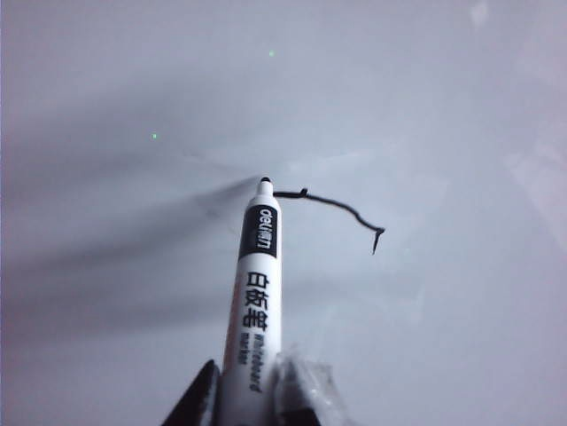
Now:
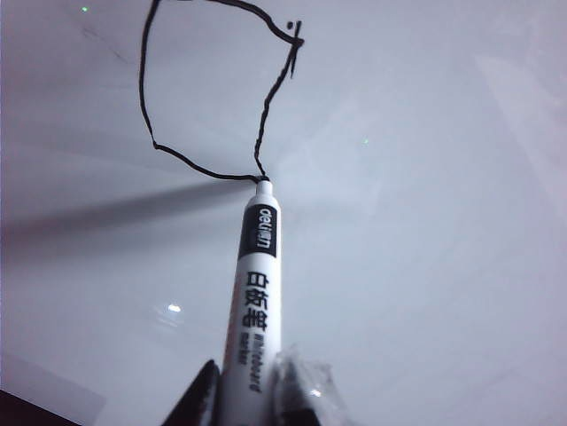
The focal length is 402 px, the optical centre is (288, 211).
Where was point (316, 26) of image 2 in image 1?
[394, 219]
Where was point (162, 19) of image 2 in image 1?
hidden
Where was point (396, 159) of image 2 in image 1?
[464, 320]
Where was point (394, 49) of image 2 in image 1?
[459, 238]
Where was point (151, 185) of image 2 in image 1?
hidden
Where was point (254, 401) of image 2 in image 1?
on the gripper
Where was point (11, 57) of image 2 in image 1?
[145, 226]
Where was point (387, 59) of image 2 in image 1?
[454, 245]
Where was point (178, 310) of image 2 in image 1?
out of view
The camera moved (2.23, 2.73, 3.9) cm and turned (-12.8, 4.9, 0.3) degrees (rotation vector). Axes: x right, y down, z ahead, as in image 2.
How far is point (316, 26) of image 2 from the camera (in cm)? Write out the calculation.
In image 1: (394, 219)
Lens distortion: small
With the camera's turn undone = (394, 219) rotated by (12.8, -4.9, -0.3) degrees = (359, 128)
Disparity in y = 128 − 26 = 102 px
Pixels from centre = 128 − 211 = -83 px
Depth = (focal length × move down − pixels from centre × move ahead) ÷ disparity = (402 × 2.73 − (-83) × 3.9) ÷ 102 = (1097.46 − (-323.7)) ÷ 102 = 1421.16 ÷ 102 = 13.9 cm
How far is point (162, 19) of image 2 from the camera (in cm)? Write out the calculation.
In image 1: hidden, so can't triangulate
Estimated depth ≈ 15.2 cm
